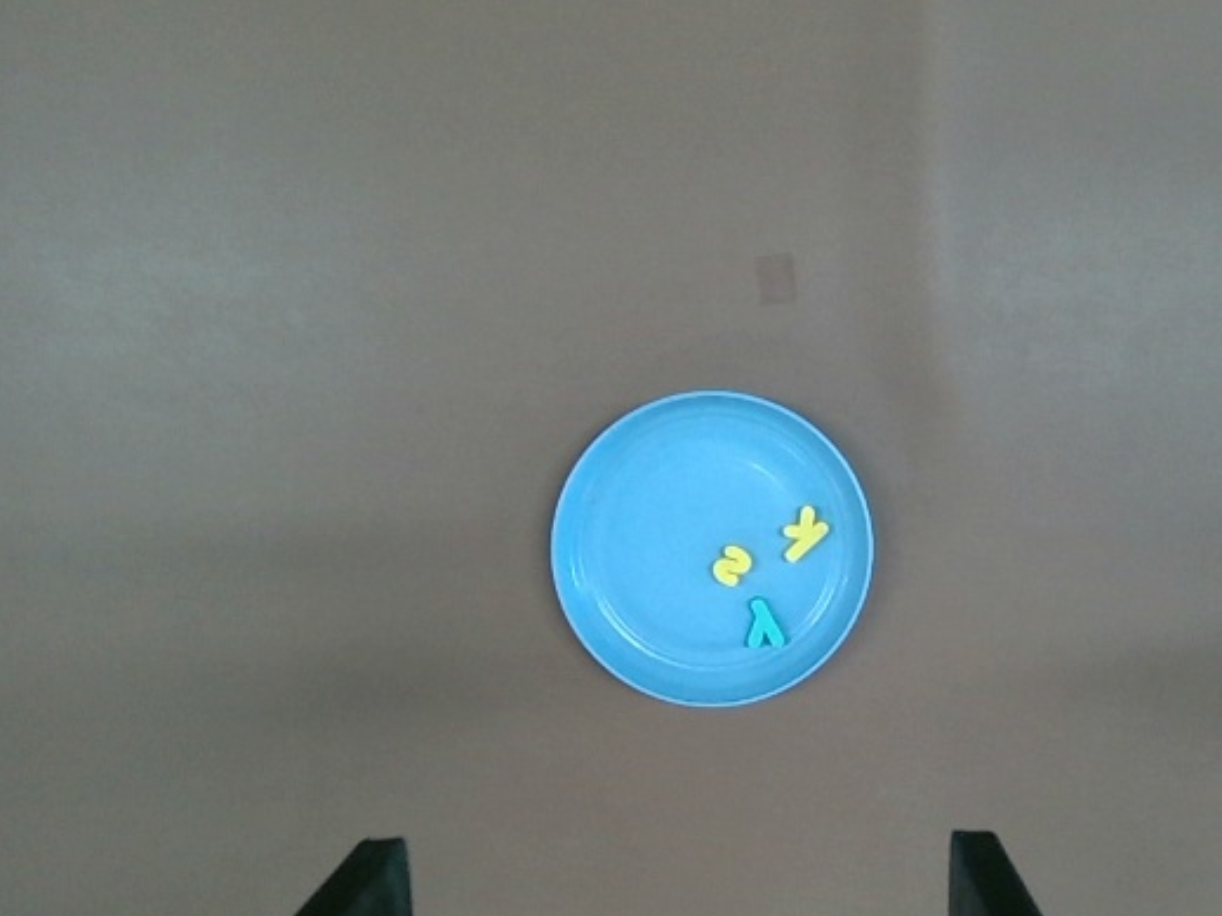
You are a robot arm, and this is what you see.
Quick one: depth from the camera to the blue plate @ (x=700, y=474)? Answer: The z-distance from the camera to the blue plate @ (x=700, y=474) is 57.7 cm.
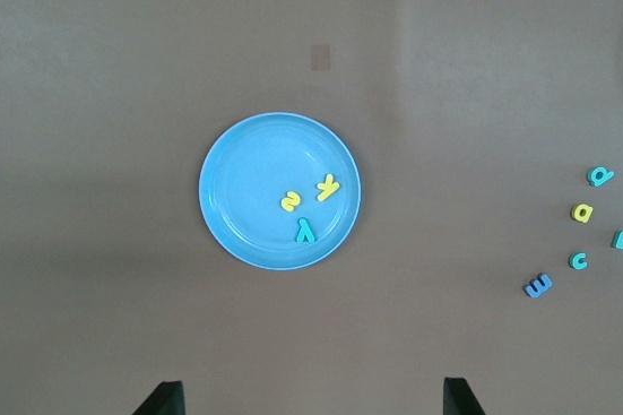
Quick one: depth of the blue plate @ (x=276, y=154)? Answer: The z-distance from the camera to the blue plate @ (x=276, y=154) is 55.0 cm.
